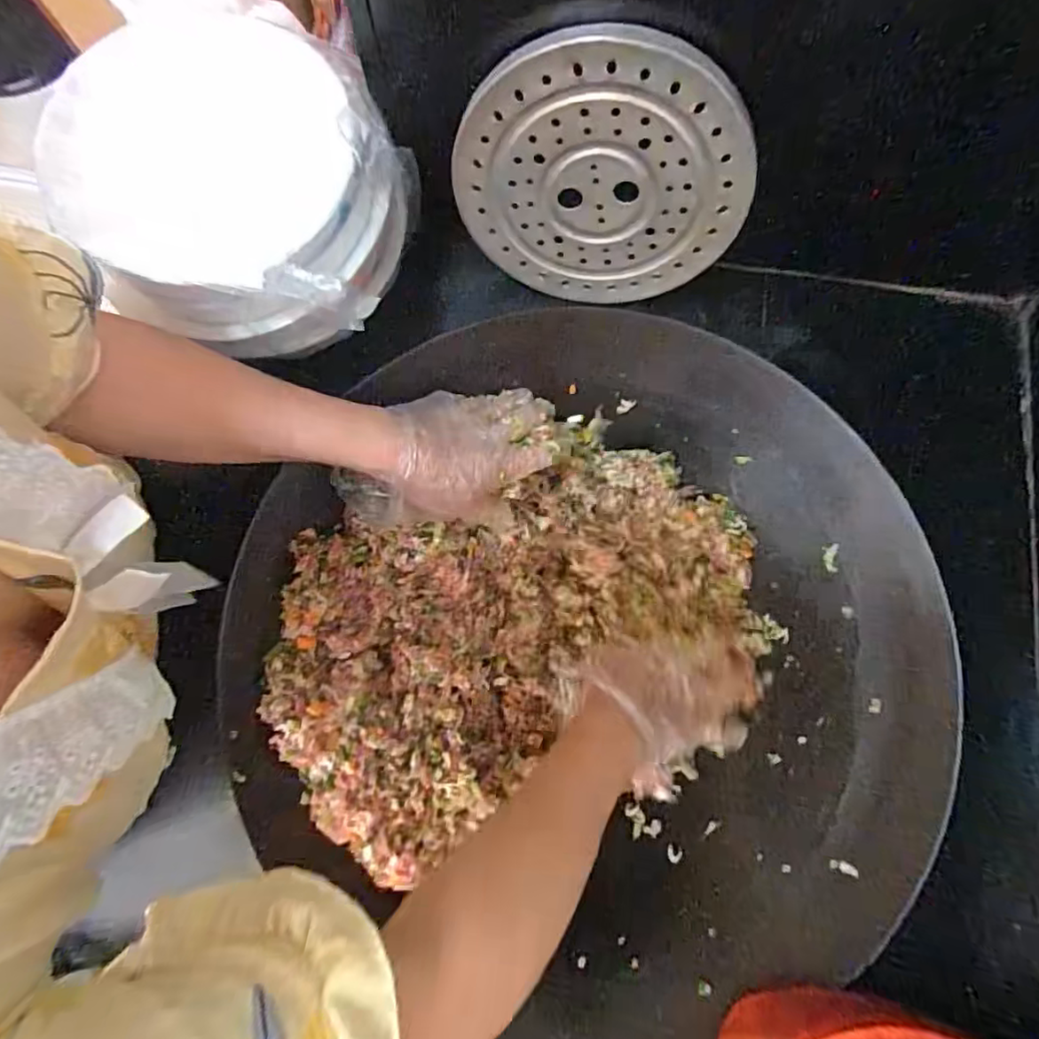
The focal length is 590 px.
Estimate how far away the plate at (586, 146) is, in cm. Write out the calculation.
Edge pixels: (450, 164), (758, 164)
Physical size: about 22.0 cm
Apparent size = 758 - 450 = 308 px
Distance from the camera = focal length * physical size / apparent size = 590 * 22.0 / 308 = 42.1 cm
